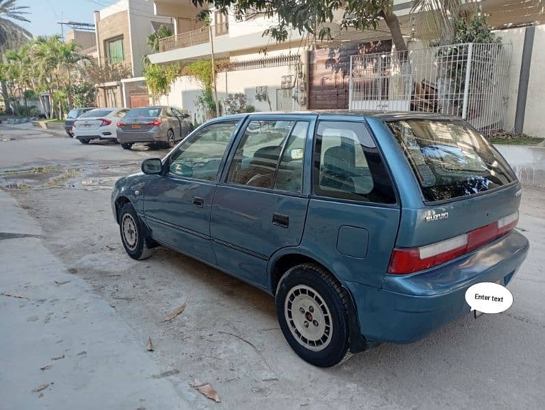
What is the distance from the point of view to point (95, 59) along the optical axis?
117 feet

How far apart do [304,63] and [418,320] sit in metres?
13.3

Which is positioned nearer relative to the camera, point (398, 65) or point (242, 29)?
point (398, 65)

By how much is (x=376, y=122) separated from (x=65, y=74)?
121 ft

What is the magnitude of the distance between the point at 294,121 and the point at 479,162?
1376 millimetres

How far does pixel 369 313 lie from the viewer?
8.45 feet

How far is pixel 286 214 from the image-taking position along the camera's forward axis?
2.99 metres

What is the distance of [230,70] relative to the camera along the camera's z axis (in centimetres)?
1841

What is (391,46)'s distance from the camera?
39.8ft

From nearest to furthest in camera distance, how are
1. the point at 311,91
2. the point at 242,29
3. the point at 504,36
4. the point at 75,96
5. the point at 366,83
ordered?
the point at 504,36 → the point at 366,83 → the point at 311,91 → the point at 242,29 → the point at 75,96

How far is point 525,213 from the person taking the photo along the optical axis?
6527 mm

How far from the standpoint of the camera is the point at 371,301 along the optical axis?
101 inches

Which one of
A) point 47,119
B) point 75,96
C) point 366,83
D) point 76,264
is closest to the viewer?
point 76,264

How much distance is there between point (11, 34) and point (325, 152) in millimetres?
49224

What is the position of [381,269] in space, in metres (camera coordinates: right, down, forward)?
(0.62, 0.37, 2.48)

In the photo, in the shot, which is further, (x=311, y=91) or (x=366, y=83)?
(x=311, y=91)

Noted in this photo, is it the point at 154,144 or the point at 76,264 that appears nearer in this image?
the point at 76,264

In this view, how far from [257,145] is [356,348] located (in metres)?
1.71

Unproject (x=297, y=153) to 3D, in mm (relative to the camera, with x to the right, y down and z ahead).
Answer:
(174, -365, 3100)

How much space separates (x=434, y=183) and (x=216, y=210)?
1720 mm

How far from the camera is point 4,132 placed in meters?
27.2

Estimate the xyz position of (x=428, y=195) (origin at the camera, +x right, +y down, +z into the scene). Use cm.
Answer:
(91, -6, 255)

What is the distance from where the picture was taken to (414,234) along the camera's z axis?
2.41 meters
